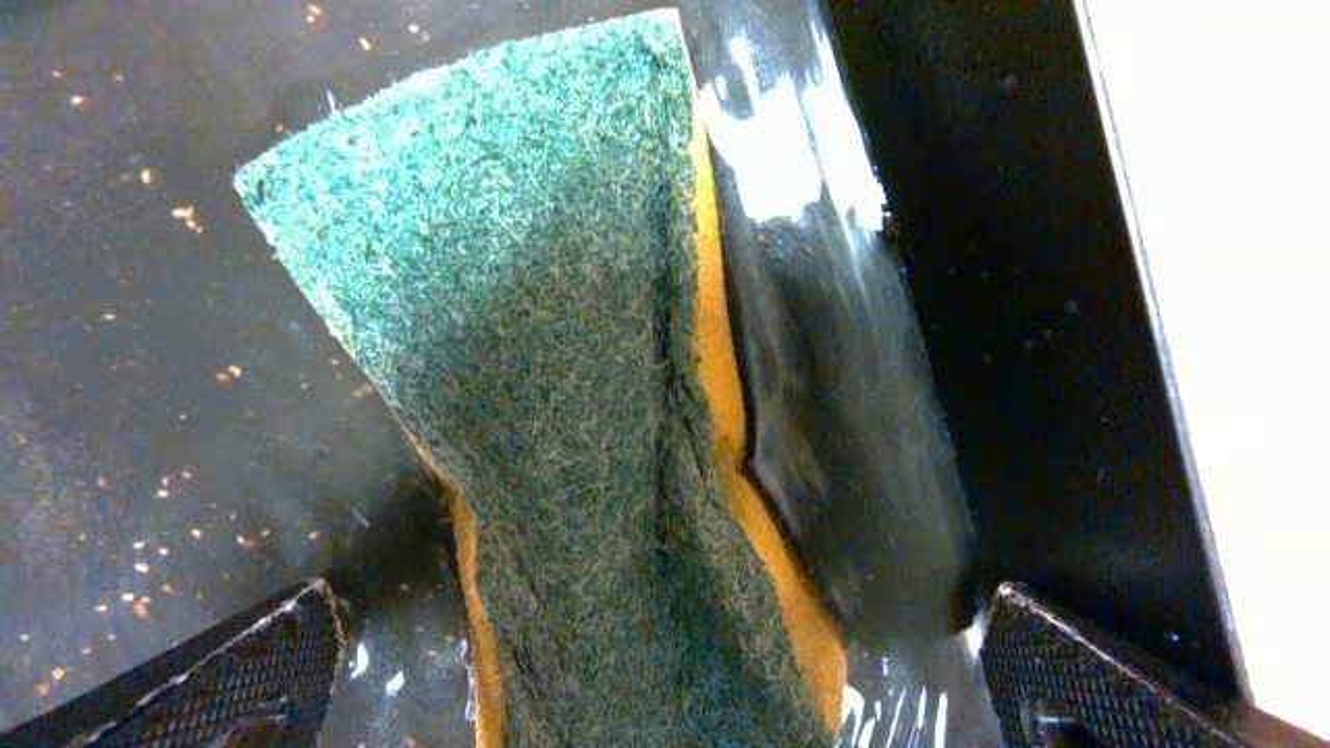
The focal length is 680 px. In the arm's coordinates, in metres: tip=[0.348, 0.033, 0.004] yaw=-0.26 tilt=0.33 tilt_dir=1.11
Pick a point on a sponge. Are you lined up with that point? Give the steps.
Sponge: pixel (479, 215)
Where the gripper would land: (657, 618)
Gap right in the image ≈ -0.022 m
Gap up in the image ≈ 0.054 m
Image right, in the arm's axes = (cos(yaw), sin(yaw)) = (cos(-0.26), sin(-0.26)) = (0.966, -0.257)
Image up, in the arm's axes = (-sin(yaw), cos(yaw)) = (0.257, 0.966)
Move = gap right * image right + gap up * image up = -0.022 * (0.966, -0.257) + 0.054 * (0.257, 0.966) = (-0.007, 0.058) m
New position = tip + move = (0.348, 0.033) + (-0.007, 0.058) = (0.341, 0.091) m
Distance to move = sqrt((-0.007)^2 + 0.058^2) = 0.058 m
Lined up (within 0.02 m)? 0.058 >= 0.02, so no
